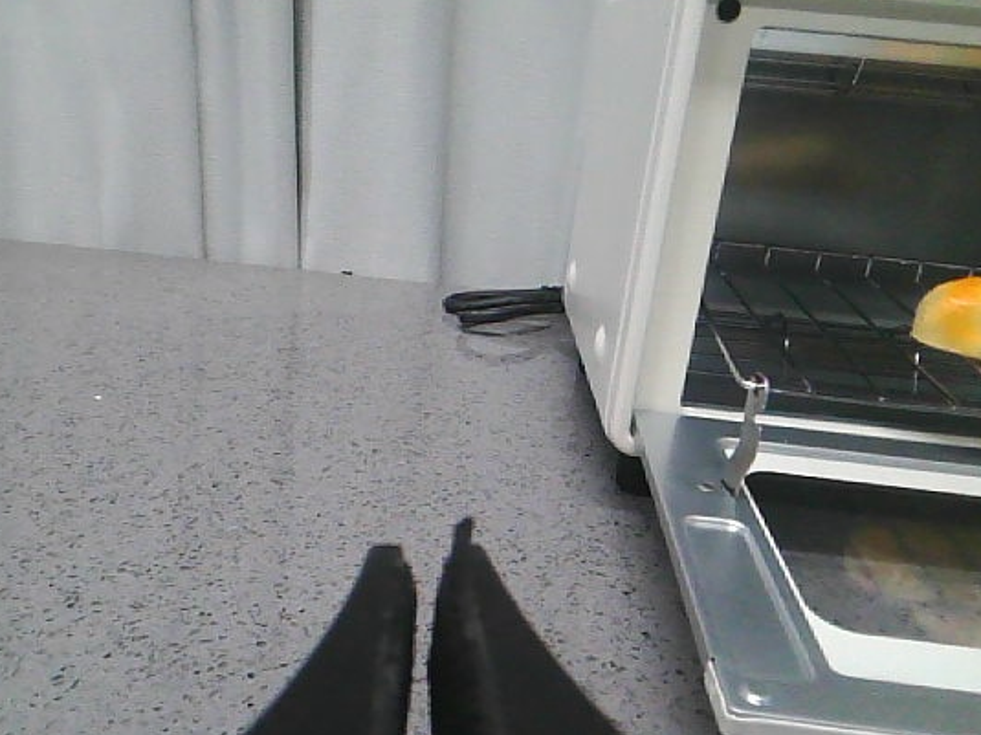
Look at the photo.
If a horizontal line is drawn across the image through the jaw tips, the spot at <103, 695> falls below it.
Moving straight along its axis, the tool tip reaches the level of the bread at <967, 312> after 20.3cm.
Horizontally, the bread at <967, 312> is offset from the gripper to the right.
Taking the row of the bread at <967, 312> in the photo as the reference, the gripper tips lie below it.
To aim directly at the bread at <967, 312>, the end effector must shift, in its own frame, down.
